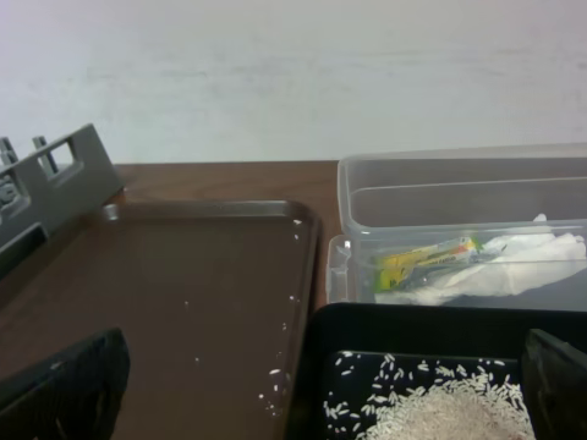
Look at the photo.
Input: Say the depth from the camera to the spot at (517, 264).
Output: 31.4cm
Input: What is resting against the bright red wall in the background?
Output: The background wall is white, not red.
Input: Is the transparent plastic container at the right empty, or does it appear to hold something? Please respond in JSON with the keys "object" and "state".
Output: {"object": "transparent plastic container", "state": "not empty"}
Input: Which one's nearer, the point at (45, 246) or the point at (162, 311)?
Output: The point at (162, 311)
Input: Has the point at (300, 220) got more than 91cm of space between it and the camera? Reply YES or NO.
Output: NO
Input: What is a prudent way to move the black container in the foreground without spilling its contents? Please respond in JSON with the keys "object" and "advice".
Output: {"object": "black container", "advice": "Keep it level, grip it securely, and move it slowly so that the loose white grains do not spill."}
